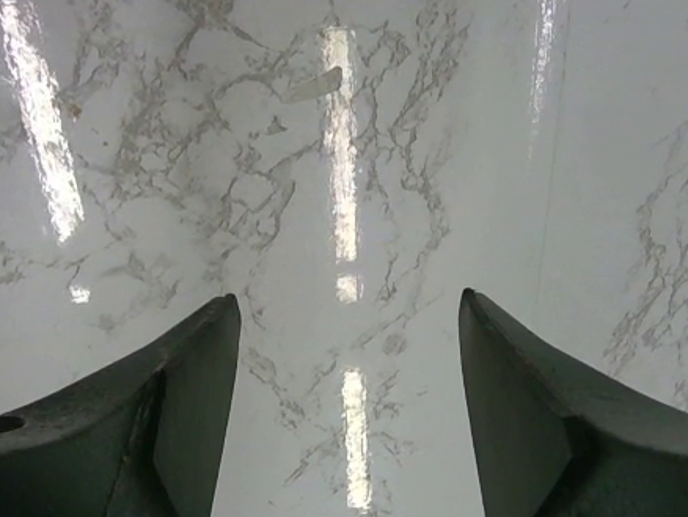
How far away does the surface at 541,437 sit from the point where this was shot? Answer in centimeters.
8.6 cm
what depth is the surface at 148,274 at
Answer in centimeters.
25.7 cm
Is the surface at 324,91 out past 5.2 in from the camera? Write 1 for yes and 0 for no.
1
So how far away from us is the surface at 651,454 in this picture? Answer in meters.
0.055 m
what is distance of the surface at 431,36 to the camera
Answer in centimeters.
24.4 cm
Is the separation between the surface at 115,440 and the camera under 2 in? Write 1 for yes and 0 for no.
0
